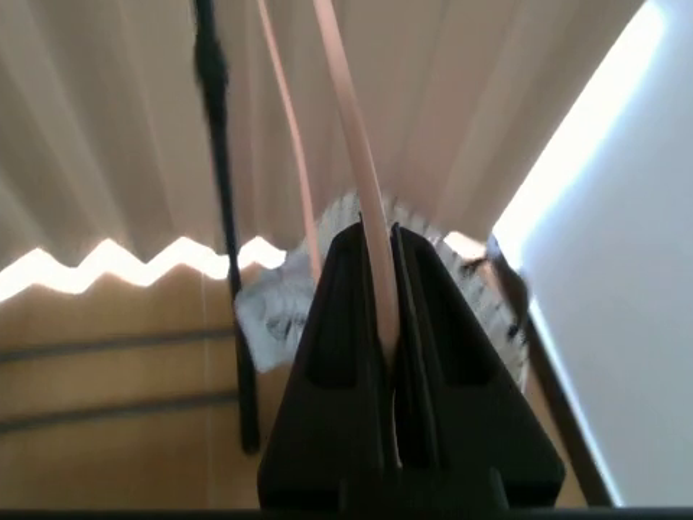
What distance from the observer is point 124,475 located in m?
0.900

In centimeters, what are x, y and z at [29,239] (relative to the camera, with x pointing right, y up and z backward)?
(-70.7, 4.6, -103.8)

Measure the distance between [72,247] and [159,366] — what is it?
1.152ft

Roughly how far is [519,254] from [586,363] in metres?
0.307

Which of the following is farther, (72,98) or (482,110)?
(482,110)

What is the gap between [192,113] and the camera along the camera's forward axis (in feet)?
2.906

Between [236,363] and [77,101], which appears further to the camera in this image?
[236,363]

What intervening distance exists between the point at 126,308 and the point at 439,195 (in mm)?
829

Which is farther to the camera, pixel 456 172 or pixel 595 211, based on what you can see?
pixel 456 172

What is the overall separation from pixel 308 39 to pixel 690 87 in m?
0.640

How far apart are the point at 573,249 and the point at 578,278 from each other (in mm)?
63

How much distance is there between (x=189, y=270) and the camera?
1.134 m

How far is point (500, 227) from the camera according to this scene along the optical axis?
49.30 inches

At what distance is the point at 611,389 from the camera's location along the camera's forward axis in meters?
0.959

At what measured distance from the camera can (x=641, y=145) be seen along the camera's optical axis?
2.737 feet

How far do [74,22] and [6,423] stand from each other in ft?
2.494

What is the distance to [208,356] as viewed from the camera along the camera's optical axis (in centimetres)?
103.8

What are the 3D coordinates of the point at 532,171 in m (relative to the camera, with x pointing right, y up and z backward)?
(0.429, 0.205, -1.084)

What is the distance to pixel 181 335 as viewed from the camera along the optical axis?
105.3cm

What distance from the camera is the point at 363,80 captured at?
919mm

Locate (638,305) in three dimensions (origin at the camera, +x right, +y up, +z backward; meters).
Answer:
(0.548, -0.085, -0.875)
